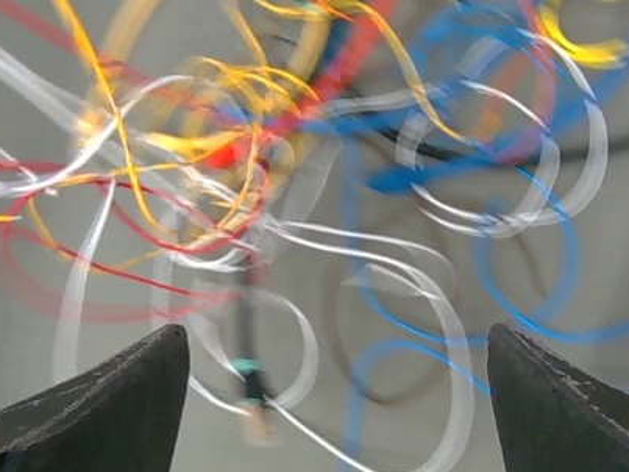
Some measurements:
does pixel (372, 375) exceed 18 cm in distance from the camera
Yes.
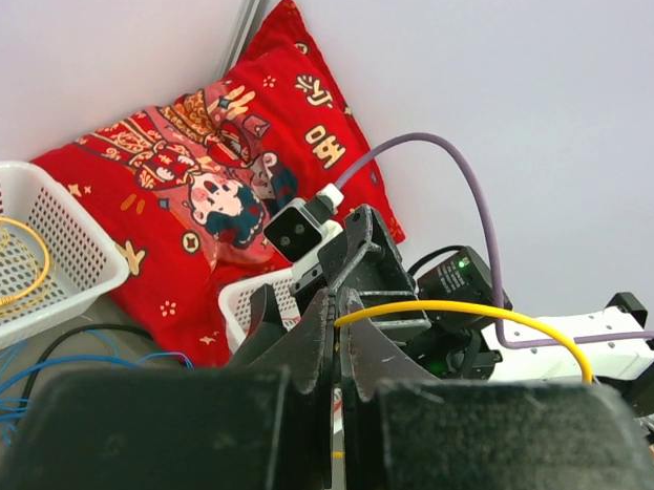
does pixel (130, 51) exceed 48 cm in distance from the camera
Yes.
